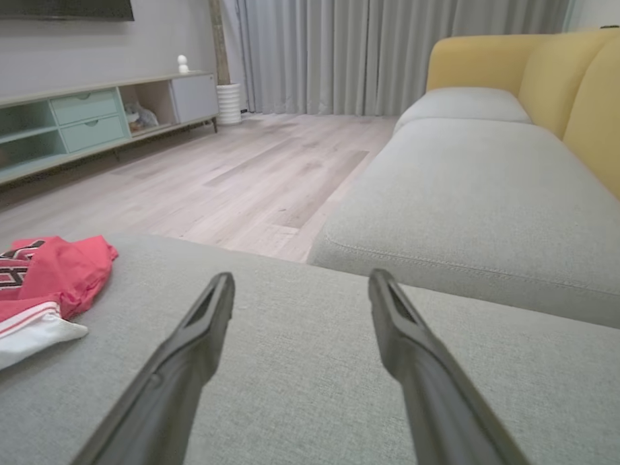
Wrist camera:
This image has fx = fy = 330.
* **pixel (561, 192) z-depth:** 0.676 metres
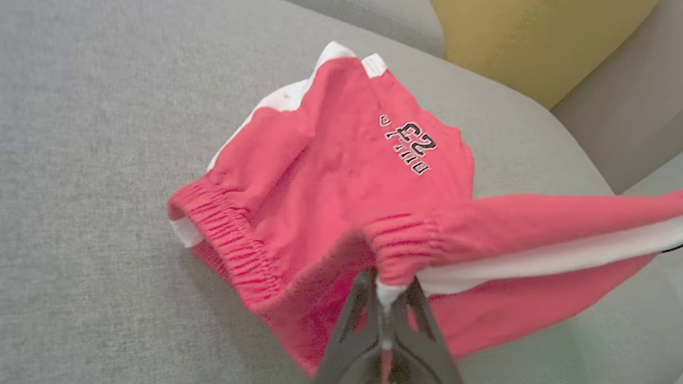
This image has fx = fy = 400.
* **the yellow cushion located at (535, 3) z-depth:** 0.720 metres
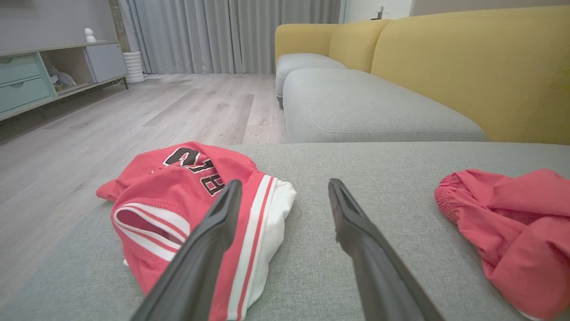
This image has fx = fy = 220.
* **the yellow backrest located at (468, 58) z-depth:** 0.758 metres
